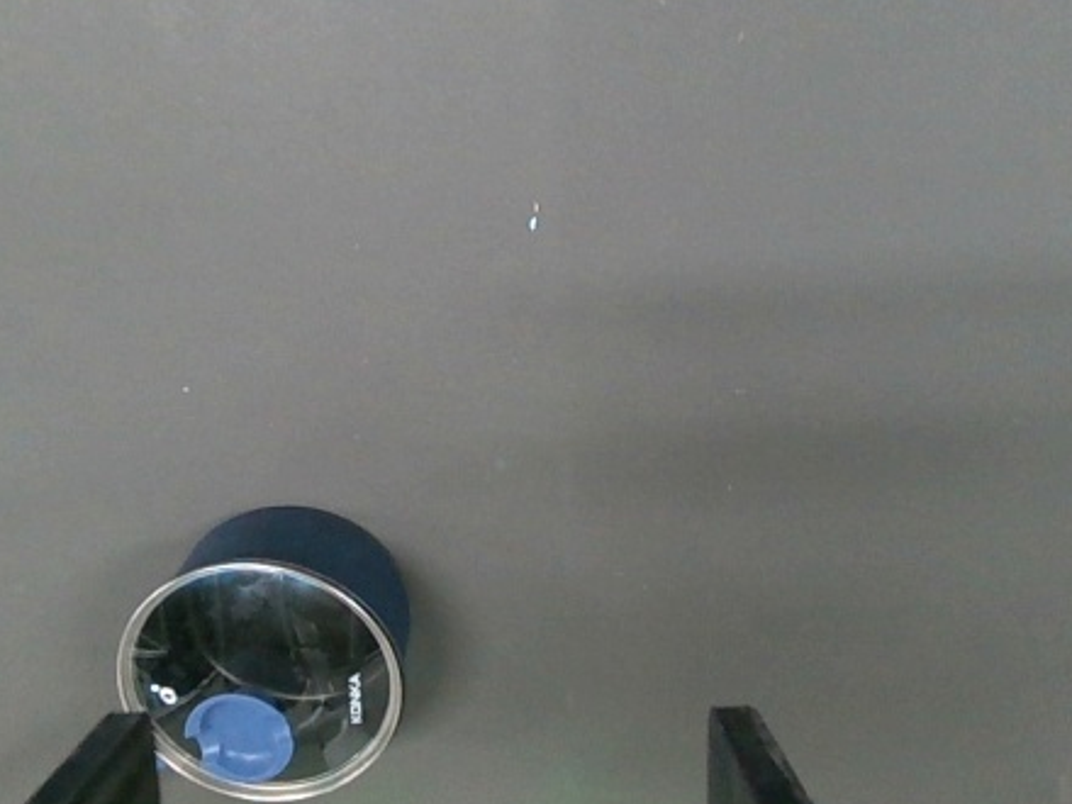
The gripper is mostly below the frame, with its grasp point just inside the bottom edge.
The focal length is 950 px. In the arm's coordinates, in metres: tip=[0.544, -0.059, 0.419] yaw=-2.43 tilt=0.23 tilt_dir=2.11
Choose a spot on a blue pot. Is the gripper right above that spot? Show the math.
Blue pot: at (283, 634)
Spot straight below the gripper: (504, 294)
Offset right in the picture ~ -0.131 m
Offset up in the picture ~ -0.186 m
Picture right, in the arm's axes = (cos(yaw), sin(yaw)) = (cos(-2.43), sin(-2.43)) = (-0.757, -0.653)
Picture up, in the arm's axes = (-sin(yaw), cos(yaw)) = (0.653, -0.757)
Move = offset right * picture right + offset up * picture up = -0.131 * (-0.757, -0.653) + (-0.186) * (0.653, -0.757) = (-0.022, 0.226) m
Goal = tip + move = (0.544, -0.059) + (-0.022, 0.226) = (0.522, 0.167) m
Length of the move = sqrt((-0.022)**2 + 0.226**2) = 0.227 m
Lined up (within 0.02 m)? 0.227 >= 0.02, so no
